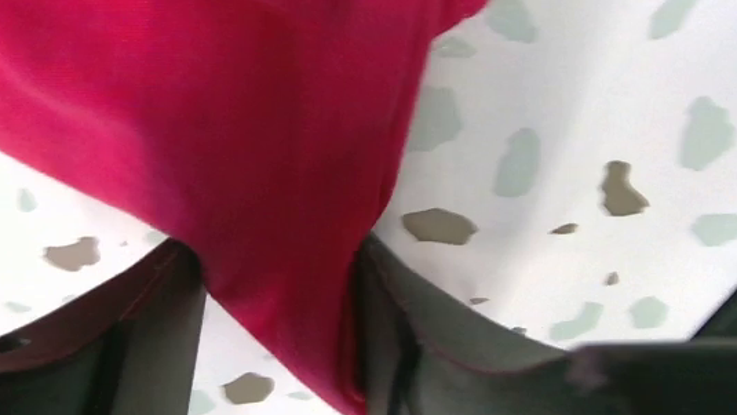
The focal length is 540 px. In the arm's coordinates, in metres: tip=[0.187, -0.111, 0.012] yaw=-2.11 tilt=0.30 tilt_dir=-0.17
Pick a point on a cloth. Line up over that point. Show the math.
Cloth: at (183, 10)
Going straight down, the gripper lands at: (278, 233)
Gap right in the picture: about -0.014 m
Gap up in the picture: about 0.067 m
Picture right, in the arm's axes = (cos(yaw), sin(yaw)) = (cos(-2.11), sin(-2.11)) = (-0.513, -0.858)
Picture up, in the arm's axes = (-sin(yaw), cos(yaw)) = (0.858, -0.513)
Move = gap right * picture right + gap up * picture up = -0.014 * (-0.513, -0.858) + 0.067 * (0.858, -0.513) = (0.065, -0.022) m
Target = tip + move = (0.187, -0.111) + (0.065, -0.022) = (0.252, -0.133) m
Distance to move = sqrt(0.065^2 + (-0.022)^2) = 0.069 m
Lined up to begin with (within 0.02 m)? 0.069 >= 0.02, so no
